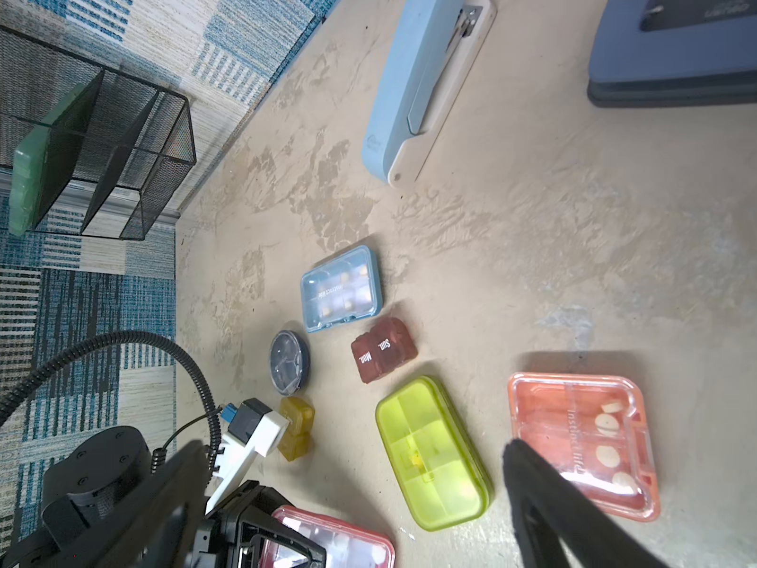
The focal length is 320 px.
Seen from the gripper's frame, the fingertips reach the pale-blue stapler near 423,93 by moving 5.3 centimetres to the right, 9.9 centimetres up and 23.8 centimetres forward.
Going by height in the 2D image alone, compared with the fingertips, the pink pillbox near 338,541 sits lower.
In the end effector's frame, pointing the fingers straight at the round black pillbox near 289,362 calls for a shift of 8.5 centimetres to the left and 17.2 centimetres down.
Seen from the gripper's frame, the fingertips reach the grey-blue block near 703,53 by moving 16.8 centimetres to the right, 11.1 centimetres up and 12.4 centimetres forward.
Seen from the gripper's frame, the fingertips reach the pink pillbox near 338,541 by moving 1.7 centimetres to the left, 24.9 centimetres down and 10.3 centimetres forward.
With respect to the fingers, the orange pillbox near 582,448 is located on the right.
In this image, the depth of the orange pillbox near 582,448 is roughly 19.0 centimetres.
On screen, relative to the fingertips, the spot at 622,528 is lower.
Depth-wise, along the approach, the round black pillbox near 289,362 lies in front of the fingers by 24.7 centimetres.
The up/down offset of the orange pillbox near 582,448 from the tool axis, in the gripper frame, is 8.0 centimetres down.
